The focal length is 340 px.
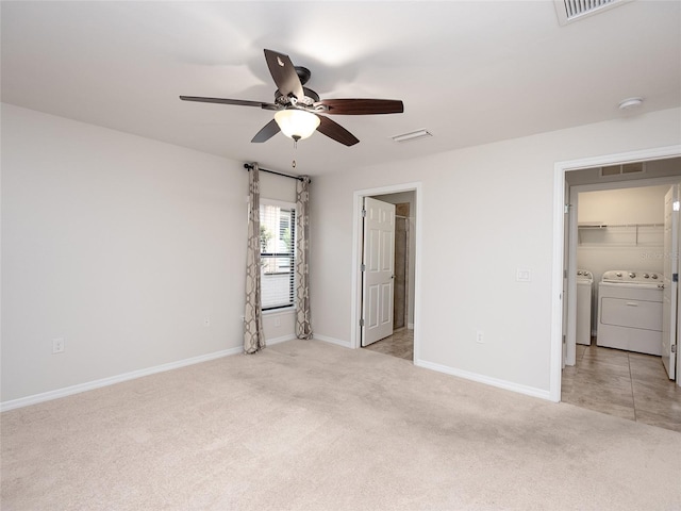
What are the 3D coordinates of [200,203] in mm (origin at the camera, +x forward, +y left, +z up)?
(4027, 1669, 616)

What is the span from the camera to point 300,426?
254 cm

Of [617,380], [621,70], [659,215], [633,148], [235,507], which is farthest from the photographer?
[659,215]

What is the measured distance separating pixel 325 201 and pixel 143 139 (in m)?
2.43

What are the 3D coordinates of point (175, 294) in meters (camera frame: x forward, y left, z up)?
(3.82, 1.87, -0.44)

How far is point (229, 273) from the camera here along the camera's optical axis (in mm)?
4344

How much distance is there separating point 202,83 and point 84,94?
1004 mm

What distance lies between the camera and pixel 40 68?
220cm

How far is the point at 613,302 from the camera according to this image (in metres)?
4.72

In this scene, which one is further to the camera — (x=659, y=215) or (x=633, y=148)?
(x=659, y=215)

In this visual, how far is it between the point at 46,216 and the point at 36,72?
1246 millimetres

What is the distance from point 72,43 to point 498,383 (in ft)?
14.0

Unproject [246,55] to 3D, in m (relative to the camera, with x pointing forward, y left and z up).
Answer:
(2.01, 0.56, 1.19)

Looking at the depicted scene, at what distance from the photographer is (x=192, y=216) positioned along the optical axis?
3.95 meters

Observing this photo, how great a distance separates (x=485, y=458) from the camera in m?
2.17

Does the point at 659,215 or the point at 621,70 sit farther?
the point at 659,215

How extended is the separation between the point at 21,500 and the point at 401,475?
2035 millimetres

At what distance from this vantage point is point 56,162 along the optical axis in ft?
9.82

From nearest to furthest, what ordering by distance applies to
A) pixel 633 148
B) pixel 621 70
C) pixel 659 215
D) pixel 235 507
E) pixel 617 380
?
pixel 235 507
pixel 621 70
pixel 633 148
pixel 617 380
pixel 659 215

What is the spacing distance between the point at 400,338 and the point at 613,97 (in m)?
3.91

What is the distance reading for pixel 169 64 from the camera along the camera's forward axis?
2113mm

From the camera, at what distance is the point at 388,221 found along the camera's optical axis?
5301mm

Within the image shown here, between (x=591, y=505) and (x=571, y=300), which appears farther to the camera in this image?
(x=571, y=300)
